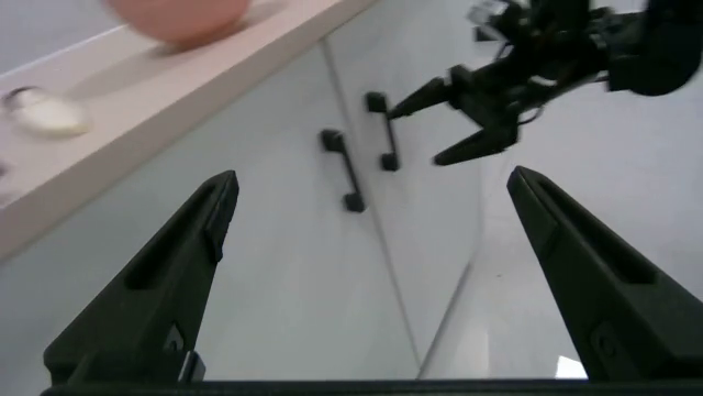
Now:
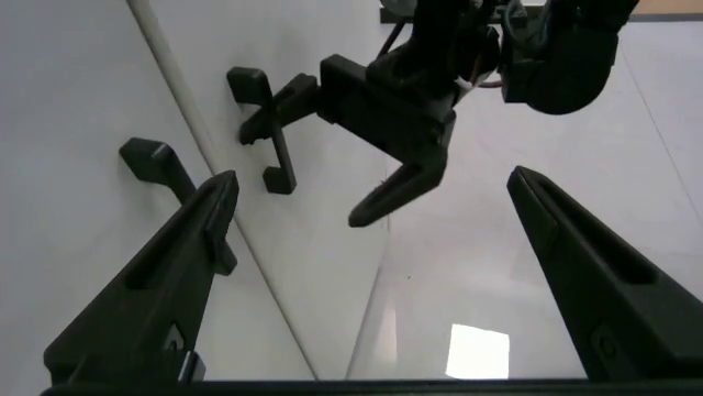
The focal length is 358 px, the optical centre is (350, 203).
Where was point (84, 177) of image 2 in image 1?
[306, 146]
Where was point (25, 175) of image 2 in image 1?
[290, 141]
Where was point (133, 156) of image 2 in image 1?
[326, 138]
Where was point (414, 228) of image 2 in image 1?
[509, 234]
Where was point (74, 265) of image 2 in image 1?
[298, 188]
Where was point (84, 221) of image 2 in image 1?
[304, 167]
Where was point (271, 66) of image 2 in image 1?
[395, 90]
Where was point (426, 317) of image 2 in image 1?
[513, 313]
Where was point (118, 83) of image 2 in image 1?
[322, 101]
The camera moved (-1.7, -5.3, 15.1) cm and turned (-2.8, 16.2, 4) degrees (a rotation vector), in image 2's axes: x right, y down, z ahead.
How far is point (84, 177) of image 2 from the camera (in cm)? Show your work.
In image 1: (306, 146)
Lens distortion: small
Without the rotation = (306, 146) rotated by (2.8, -16.2, -4) degrees = (191, 130)
Shift in x = 191 - 84 = 107 px
Pixels from centre = 191 - 350 = -159 px
Depth = (focal length × move right - pixels from centre × move ahead) / shift = (358 × (-1.7) - (-159) × 15.1) / 107 = (-608.6 - (-2400.9)) / 107 = 1792.3 / 107 = 16.8 cm
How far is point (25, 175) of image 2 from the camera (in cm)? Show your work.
In image 1: (290, 141)
Lens distortion: small
Without the rotation = (290, 141) rotated by (2.8, -16.2, -4) degrees = (171, 124)
Shift in x = 171 - 25 = 146 px
Pixels from centre = 171 - 350 = -179 px
Depth = (focal length × move right - pixels from centre × move ahead) / shift = (358 × (-1.7) - (-179) × 15.1) / 146 = (-608.6 - (-2702.9)) / 146 = 2094.3 / 146 = 14.3 cm
